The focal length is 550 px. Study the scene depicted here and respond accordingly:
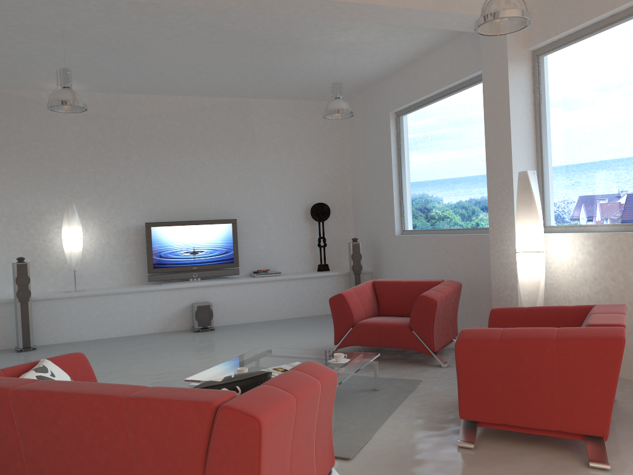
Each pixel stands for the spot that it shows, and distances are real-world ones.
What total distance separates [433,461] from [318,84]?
6207 millimetres

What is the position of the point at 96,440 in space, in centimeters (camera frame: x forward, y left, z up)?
(223, 89, -82)

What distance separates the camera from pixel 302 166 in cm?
914

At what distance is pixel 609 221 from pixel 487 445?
8.15 ft

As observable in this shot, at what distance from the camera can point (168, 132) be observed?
8.39 m

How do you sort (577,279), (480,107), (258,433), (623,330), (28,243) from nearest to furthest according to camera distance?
(258,433) < (623,330) < (577,279) < (480,107) < (28,243)

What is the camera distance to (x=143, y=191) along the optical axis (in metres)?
8.26

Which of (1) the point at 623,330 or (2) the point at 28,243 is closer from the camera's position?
(1) the point at 623,330

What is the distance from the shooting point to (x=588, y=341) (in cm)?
298

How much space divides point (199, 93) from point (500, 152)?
4.82m

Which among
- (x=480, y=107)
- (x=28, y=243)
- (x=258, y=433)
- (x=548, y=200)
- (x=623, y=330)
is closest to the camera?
(x=258, y=433)

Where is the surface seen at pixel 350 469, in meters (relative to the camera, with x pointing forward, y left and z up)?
(3.07, -0.19, -1.30)

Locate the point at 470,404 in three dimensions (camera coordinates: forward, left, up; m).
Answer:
(3.35, -0.94, -1.02)

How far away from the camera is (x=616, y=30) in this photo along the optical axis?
4.56 metres

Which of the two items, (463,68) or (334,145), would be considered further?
(334,145)

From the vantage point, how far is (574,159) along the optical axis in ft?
16.5

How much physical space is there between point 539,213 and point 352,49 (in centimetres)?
312

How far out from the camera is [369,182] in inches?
345

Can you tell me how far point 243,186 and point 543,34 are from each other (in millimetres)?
5036

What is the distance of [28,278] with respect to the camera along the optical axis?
22.6 feet

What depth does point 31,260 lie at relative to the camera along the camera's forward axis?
25.4 ft

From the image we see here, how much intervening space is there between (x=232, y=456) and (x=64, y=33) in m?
5.21

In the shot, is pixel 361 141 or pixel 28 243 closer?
pixel 28 243
